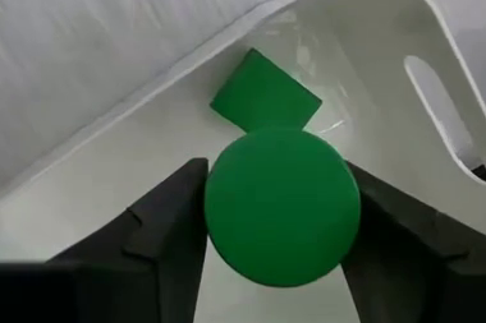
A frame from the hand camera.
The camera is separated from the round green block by 3.1 in.
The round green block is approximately 1.2 in in width.
